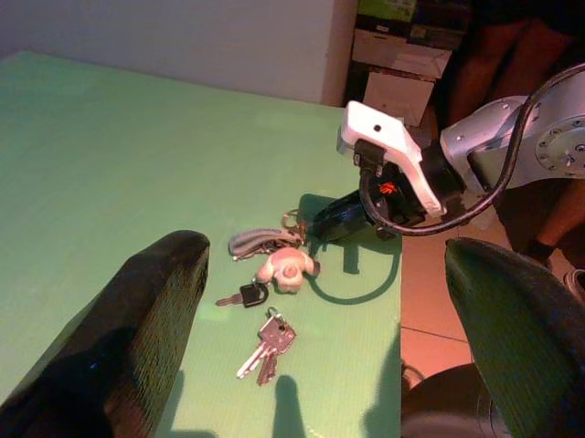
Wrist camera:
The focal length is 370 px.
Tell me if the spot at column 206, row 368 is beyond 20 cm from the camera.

yes

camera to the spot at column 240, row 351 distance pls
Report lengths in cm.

Around 26.2 cm.

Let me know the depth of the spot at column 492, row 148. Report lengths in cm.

25.2 cm or so.

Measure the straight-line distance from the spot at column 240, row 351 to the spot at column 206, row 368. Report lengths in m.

~0.026 m

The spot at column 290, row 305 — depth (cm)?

Approximately 29.1 cm.

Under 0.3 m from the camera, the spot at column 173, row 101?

no

